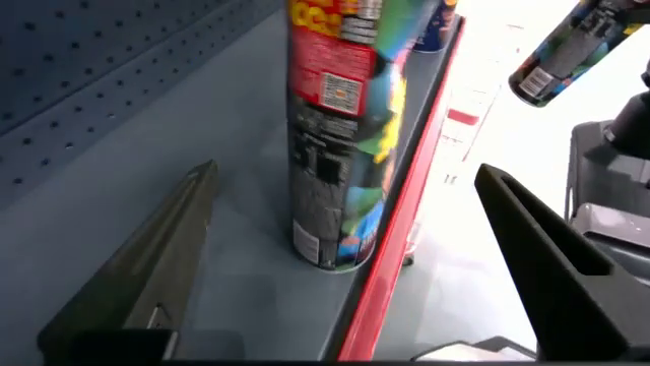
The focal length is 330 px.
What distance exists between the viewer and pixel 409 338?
1.09 meters

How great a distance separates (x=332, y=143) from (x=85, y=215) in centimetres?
23.9

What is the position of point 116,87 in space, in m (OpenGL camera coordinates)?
(-0.214, 0.103, -0.340)

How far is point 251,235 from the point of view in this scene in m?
0.27

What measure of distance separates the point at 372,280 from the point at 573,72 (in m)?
0.38

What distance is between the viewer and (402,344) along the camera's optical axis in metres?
1.07

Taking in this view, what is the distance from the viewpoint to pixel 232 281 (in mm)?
243

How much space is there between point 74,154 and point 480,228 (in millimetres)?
1418

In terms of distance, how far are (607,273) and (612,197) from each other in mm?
477

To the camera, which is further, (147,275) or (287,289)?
(287,289)

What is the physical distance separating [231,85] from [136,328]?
0.39 meters

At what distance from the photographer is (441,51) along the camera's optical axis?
0.49 metres

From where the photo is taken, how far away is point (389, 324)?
3.614ft

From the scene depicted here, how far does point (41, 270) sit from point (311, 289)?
0.20 meters

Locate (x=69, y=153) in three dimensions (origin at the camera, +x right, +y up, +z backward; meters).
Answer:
(-0.242, 0.033, -0.313)

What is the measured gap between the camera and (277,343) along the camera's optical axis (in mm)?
215

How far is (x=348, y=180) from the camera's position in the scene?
18.1 centimetres

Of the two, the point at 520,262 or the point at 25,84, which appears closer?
the point at 520,262

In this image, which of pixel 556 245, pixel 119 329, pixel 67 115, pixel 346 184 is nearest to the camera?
pixel 119 329

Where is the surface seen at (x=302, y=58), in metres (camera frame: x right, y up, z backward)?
(-0.010, 0.056, -0.143)

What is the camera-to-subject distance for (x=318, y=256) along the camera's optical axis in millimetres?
233

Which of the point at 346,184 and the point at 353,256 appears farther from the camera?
the point at 353,256

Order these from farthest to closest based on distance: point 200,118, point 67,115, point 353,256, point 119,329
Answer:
point 200,118 → point 67,115 → point 353,256 → point 119,329
